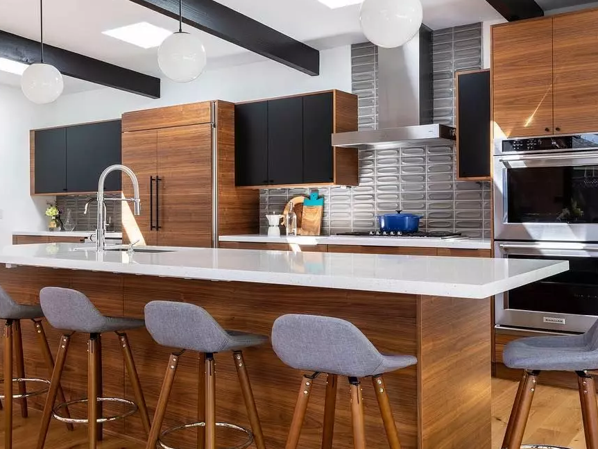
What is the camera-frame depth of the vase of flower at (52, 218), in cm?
753.5
